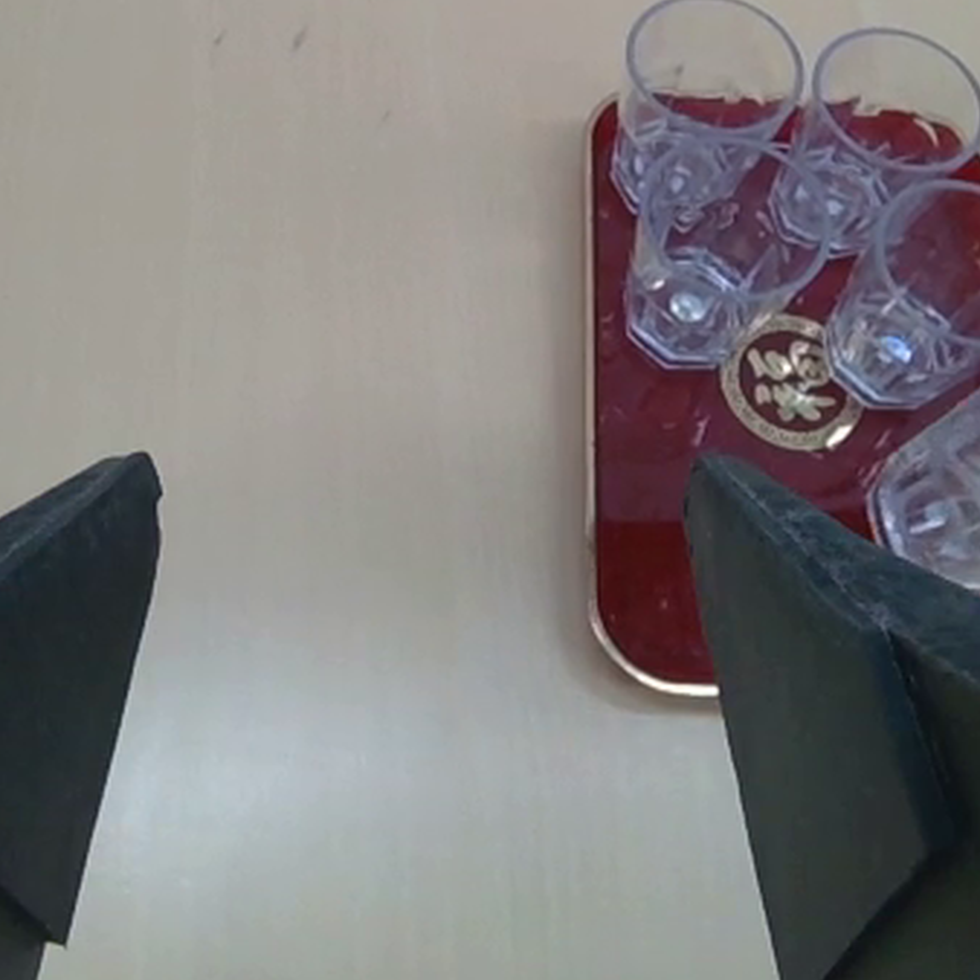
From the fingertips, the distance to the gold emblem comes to 293 millimetres.
